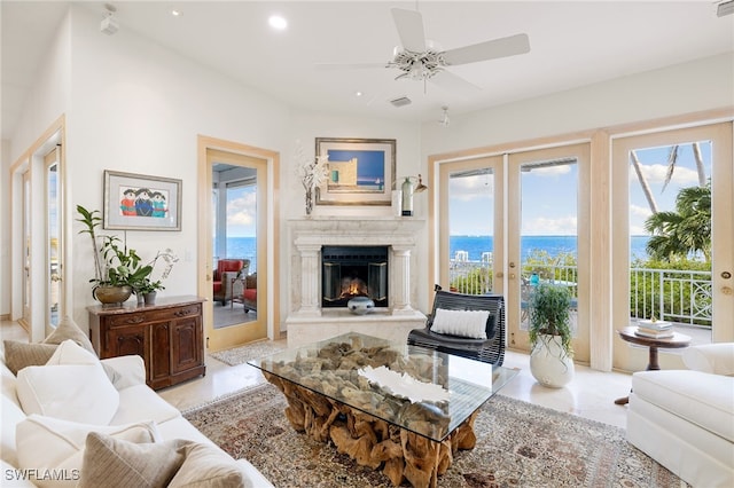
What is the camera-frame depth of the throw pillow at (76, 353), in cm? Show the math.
Edges: (46, 363), (100, 362)
Physical size parallel to the image plane ≈ 25.2 cm
Apparent size = √((100 − 46)² + (363 − 362)²) = 54 px
Focal length ≈ 360 px
Depth = focal length × physical size / apparent size = 360 × 25.2 / 54 = 168.0 cm
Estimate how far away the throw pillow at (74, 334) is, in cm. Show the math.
Edges: (42, 342), (96, 353)
Physical size parallel to the image plane ≈ 29.5 cm
Apparent size = √((96 − 42)² + (353 − 342)²) = 55 px
Depth = focal length × physical size / apparent size = 360 × 29.5 / 55 = 193.1 cm
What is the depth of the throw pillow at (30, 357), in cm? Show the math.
Edges: (3, 341), (56, 347)
Physical size parallel to the image plane ≈ 25.6 cm
Apparent size = √((56 − 3)² + (347 − 341)²) = 53 px
Depth = focal length × physical size / apparent size = 360 × 25.6 / 53 = 173.9 cm
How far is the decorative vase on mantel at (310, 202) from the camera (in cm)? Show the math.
Edges: (309, 189), (309, 215)
Physical size parallel to the image plane ≈ 33.6 cm
Apparent size = 215 − 189 = 26 px
Depth = focal length × physical size / apparent size = 360 × 33.6 / 26 = 465.2 cm
